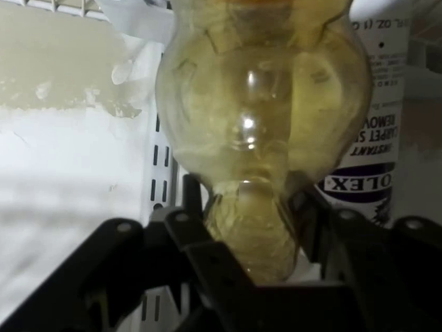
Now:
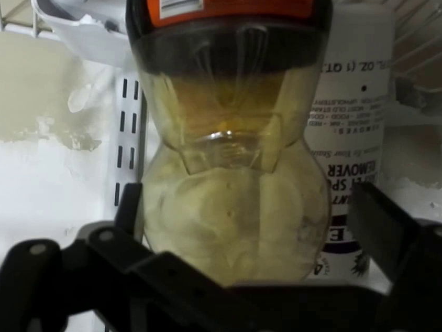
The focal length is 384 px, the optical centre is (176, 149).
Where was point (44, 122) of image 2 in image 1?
[91, 93]
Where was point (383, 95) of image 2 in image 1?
[402, 52]
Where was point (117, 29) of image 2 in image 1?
[155, 3]
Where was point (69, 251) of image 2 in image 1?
on the gripper
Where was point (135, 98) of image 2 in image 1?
hidden
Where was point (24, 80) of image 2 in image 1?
[74, 56]
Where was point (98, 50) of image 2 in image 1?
[138, 24]
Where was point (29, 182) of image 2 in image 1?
[78, 144]
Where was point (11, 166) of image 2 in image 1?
[63, 131]
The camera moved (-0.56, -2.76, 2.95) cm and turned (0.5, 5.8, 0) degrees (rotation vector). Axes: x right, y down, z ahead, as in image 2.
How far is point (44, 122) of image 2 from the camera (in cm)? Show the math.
Match in image 1: (91, 93)
Lens distortion: small
Corrected for the turn = (91, 93) rotated by (-0.5, -5.8, 0) degrees = (49, 95)
Disparity in y = 95 - 122 = -27 px
Pixels from centre = 95 - 149 = -54 px
Depth = (focal length × move down - pixels from centre × move ahead) / disparity = (384 × (-2.76) - (-54) × 2.95) / (-27) = (-1059.84 - (-159.3)) / (-27) = -900.54 / (-27) = 33.4 cm
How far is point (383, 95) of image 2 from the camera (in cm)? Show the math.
Match in image 1: (402, 52)
Lens distortion: small
Corrected for the turn = (402, 52) rotated by (-0.5, -5.8, 0) degrees = (352, 60)
Disparity in y = 60 - 95 = -35 px
Pixels from centre = 60 - 149 = -89 px
Depth = (focal length × move down - pixels from centre × move ahead) / disparity = (384 × (-2.76) - (-89) × 2.95) / (-35) = (-1059.84 - (-262.55)) / (-35) = -797.29 / (-35) = 22.8 cm
